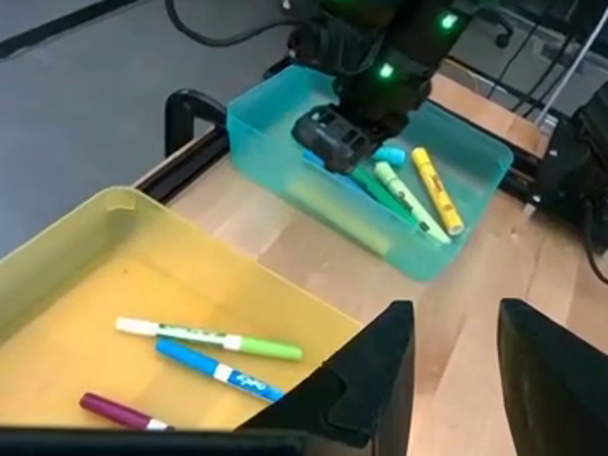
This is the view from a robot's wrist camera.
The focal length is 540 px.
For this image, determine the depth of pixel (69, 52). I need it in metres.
around 1.876 metres
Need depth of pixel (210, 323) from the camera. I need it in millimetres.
around 442 millimetres
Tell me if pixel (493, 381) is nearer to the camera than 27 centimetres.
nope
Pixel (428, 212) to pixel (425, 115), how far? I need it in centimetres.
around 12.3 centimetres
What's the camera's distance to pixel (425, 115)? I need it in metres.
around 0.613 metres
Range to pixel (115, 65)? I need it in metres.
around 1.878 metres
